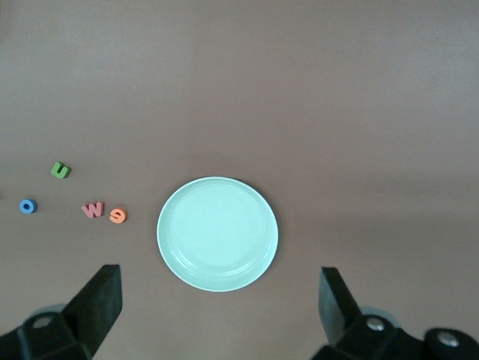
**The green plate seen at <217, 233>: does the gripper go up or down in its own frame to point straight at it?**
down

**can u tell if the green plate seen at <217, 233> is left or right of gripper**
left

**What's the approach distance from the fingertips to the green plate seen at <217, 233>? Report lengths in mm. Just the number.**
393

